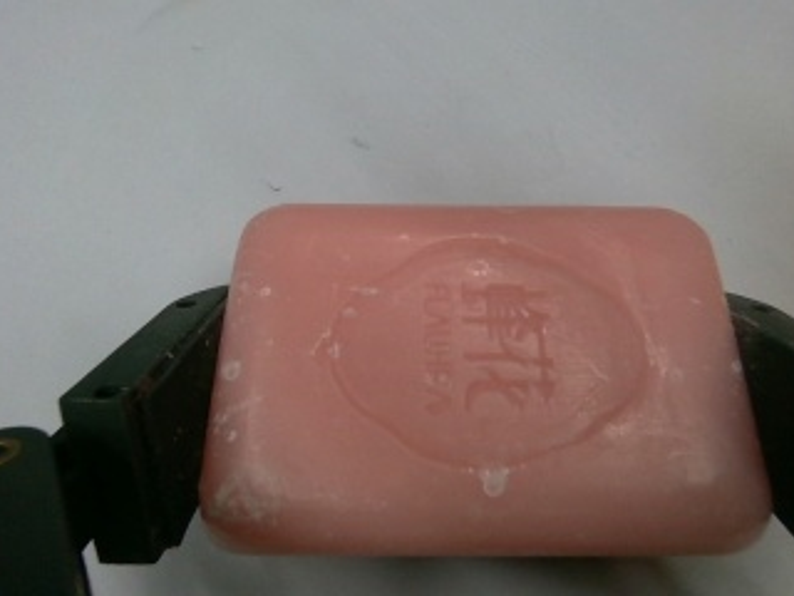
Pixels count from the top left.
Length of the soap (longest side)? Answer in a sentence.
Answer: Judging from the image, the soap is about 0.073 m long.
Find the true width of the soap. Answer in a sentence.
Answer: From the image, the width of the soap is estimated at 0.049 m.
Looking at this photo, what's the depth of the soap? Answer in a sentence.
Answer: The range from the camera to the soap is 0.071 m.
